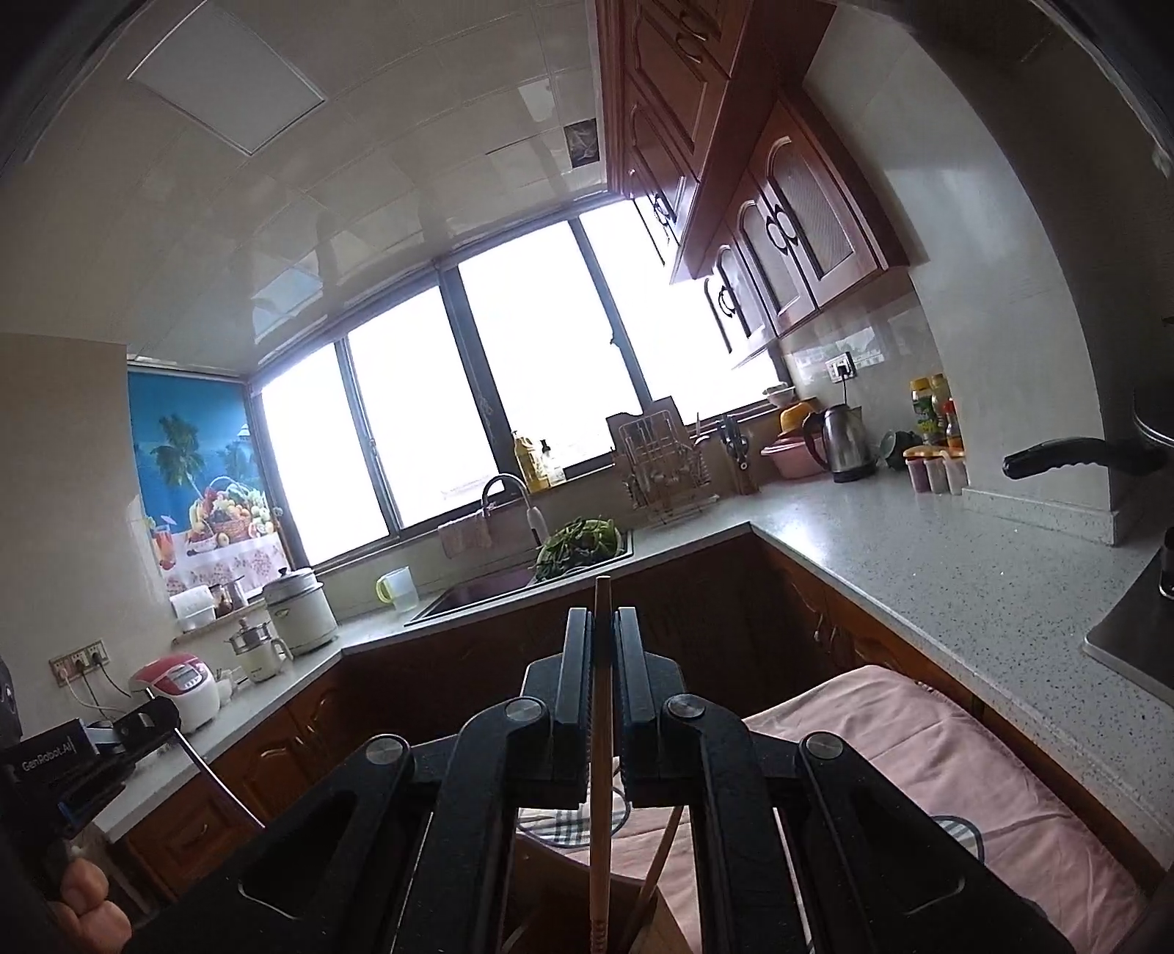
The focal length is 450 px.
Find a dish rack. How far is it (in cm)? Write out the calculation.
Location: (662, 468)
Endpoints: (621, 477), (695, 446)
Size in pixels = √((695 − 621)² + (477 − 446)²) = 80 px
Physical size ≈ 29.2 cm
Distance = focal length × physical size / size in pixels = 450 × 29.2 / 80 = 164.2 cm
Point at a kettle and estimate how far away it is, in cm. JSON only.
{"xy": [845, 442], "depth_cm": 118.3}
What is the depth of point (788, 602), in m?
1.032
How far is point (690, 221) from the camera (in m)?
1.160
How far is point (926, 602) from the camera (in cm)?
45.8
